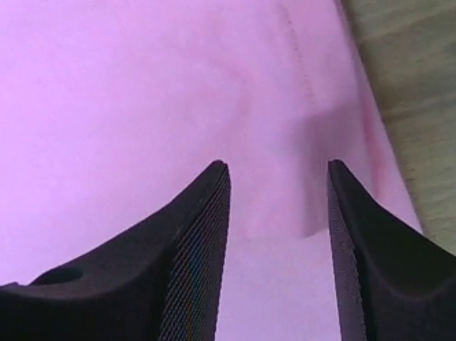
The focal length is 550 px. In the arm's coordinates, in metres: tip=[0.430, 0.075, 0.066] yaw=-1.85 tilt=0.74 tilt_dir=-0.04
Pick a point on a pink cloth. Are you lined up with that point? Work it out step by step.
Pink cloth: pixel (37, 107)
Spot straight below the gripper: (308, 138)
Offset right in the picture ≈ -0.108 m
Offset up in the picture ≈ 0.007 m
Picture right, in the arm's axes = (cos(yaw), sin(yaw)) = (cos(-1.85), sin(-1.85)) = (-0.276, -0.961)
Picture up, in the arm's axes = (-sin(yaw), cos(yaw)) = (0.961, -0.276)
Move = offset right · picture right + offset up · picture up = -0.108 · (-0.276, -0.961) + 0.007 · (0.961, -0.276) = (0.037, 0.102) m
Goal = tip + move = (0.430, 0.075) + (0.037, 0.102) = (0.467, 0.177) m
Length of the move = √(0.037² + 0.102²) = 0.109 m
Lined up (within 0.02 m)? 0.109 ≥ 0.02, so no
